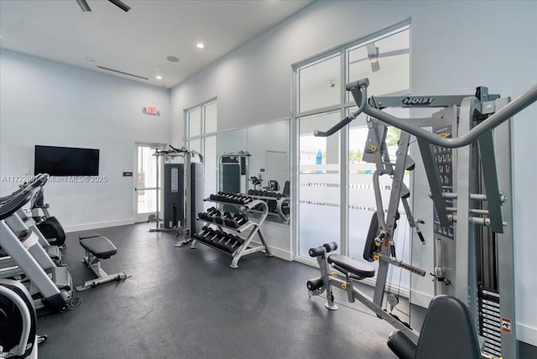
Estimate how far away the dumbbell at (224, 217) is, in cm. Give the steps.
Edges: (214, 217), (231, 220)
Real span ≈ 28.4 cm
Span in the image = sqrt((231 - 214)^2 + (220 - 217)^2) = 17 px
Focal length ≈ 260 px
Distance from the camera = focal length * real span / span in the image = 260 * 28.4 / 17 = 434.4 cm
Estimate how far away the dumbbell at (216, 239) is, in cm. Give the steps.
Edges: (221, 230), (212, 246)
Real span ≈ 29.3 cm
Span in the image = sqrt((221 - 212)^2 + (246 - 230)^2) = 18 px
Distance from the camera = focal length * real span / span in the image = 260 * 29.3 / 18 = 423.2 cm
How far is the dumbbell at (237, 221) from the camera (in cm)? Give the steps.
Edges: (224, 223), (247, 218)
Real span ≈ 38.5 cm
Span in the image = sqrt((247 - 224)^2 + (223 - 218)^2) = 24 px
Distance from the camera = focal length * real span / span in the image = 260 * 38.5 / 24 = 417.1 cm
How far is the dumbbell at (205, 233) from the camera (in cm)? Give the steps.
Edges: (212, 227), (199, 241)
Real span ≈ 31.9 cm
Span in the image = sqrt((212 - 199)^2 + (241 - 227)^2) = 19 px
Distance from the camera = focal length * real span / span in the image = 260 * 31.9 / 19 = 436.5 cm
